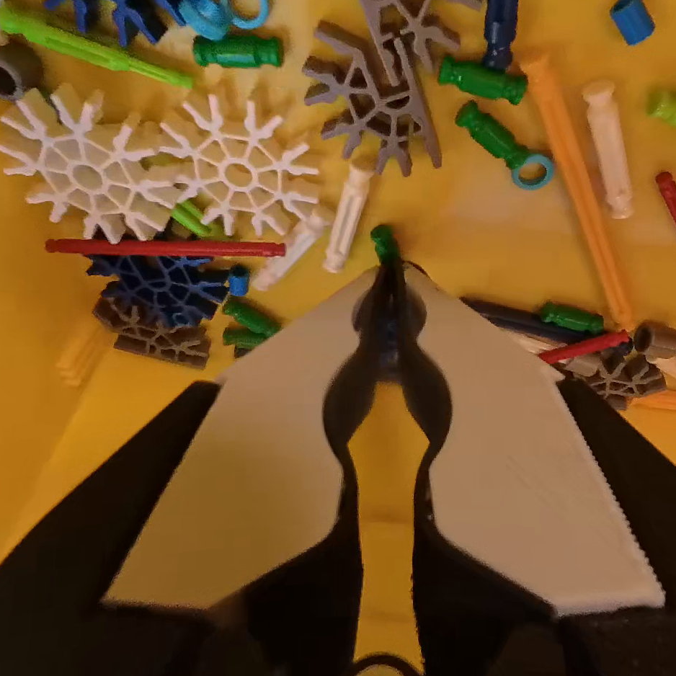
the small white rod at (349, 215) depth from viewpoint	14.4 centimeters
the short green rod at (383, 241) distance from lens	14.8 centimeters
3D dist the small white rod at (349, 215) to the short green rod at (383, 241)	1.1 centimeters
